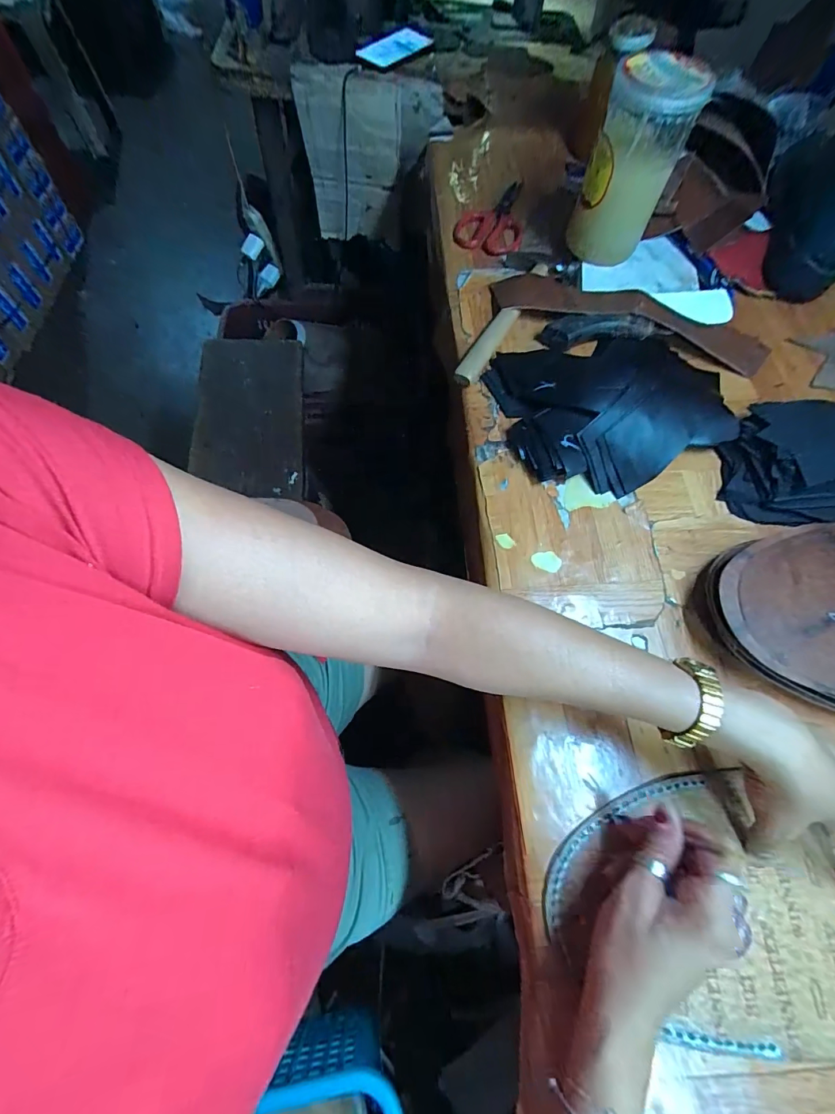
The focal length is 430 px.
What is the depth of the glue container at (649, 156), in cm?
49.5
